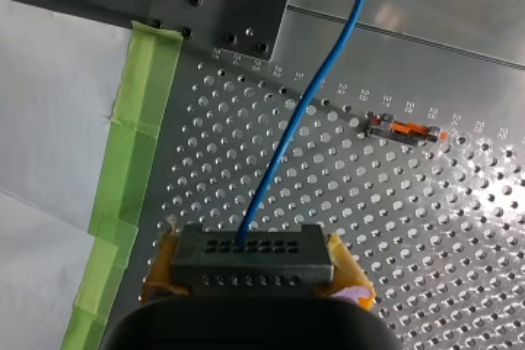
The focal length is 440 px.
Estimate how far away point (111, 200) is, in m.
0.446
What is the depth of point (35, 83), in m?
0.447
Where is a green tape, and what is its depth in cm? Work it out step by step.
Location: (153, 50)
Opposite edges: (98, 185), (144, 196)
Span in pixels = √((144 - 98)² + (196 - 185)²) = 47 px
Real span ≈ 4.9 cm
Depth = focal length · real span / span in pixels = 440 · 4.9 / 47 = 45.9 cm
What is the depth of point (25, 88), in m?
0.450
